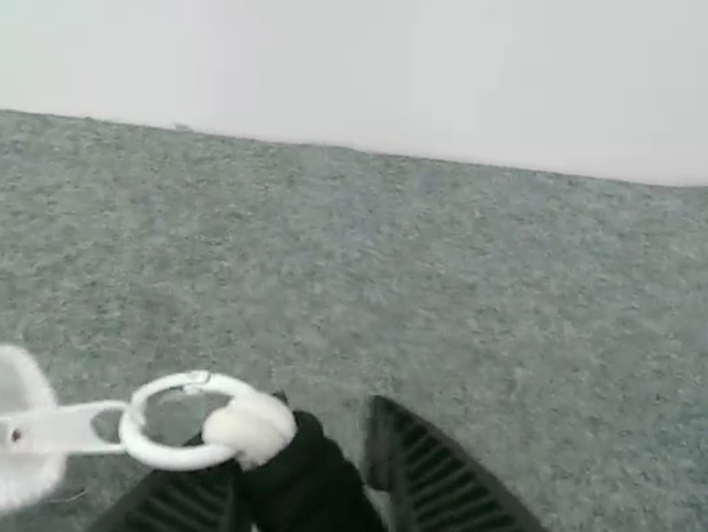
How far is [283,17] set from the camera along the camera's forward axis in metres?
0.497

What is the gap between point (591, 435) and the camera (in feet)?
1.285

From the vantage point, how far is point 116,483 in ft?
1.007

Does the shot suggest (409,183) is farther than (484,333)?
Yes

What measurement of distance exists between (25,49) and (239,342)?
297 mm

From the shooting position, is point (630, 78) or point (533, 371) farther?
point (630, 78)

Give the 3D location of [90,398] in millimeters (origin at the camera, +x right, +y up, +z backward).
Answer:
(-144, -73, -337)

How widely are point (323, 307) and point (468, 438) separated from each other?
0.130 m

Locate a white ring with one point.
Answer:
(181, 424)

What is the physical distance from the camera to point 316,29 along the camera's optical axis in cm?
50.7

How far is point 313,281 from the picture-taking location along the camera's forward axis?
440mm

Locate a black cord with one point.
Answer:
[319,505]

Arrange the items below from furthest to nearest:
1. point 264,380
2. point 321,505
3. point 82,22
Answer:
1. point 82,22
2. point 264,380
3. point 321,505

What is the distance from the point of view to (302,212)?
495 mm

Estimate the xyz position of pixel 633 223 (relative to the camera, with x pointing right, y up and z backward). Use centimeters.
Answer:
(26.4, 4.0, -58.4)

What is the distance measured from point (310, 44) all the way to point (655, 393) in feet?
1.234

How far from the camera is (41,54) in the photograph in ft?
1.601

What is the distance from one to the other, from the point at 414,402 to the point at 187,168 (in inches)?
10.55

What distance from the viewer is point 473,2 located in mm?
510
